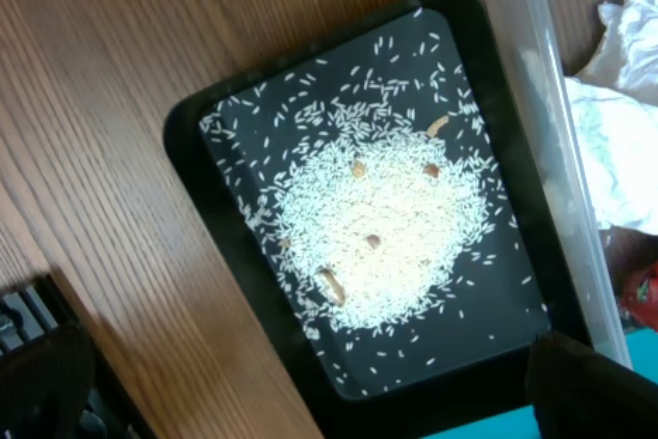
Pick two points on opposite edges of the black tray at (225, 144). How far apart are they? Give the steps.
True span ≈ 20.8 cm
Opposite edges: (248, 299), (534, 170)
Apparent span = √((534 − 248)² + (299 − 170)²) = 314 px
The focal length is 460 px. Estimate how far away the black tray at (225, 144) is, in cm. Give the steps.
Depth = focal length × true span / apparent span = 460 × 20.8 / 314 = 30.5 cm
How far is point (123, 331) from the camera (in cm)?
35.1
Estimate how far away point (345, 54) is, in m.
0.276
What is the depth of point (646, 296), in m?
0.280
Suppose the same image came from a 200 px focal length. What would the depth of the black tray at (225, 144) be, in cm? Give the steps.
Depth = focal length × true span / apparent span = 200 × 20.8 / 314 = 13.2 cm
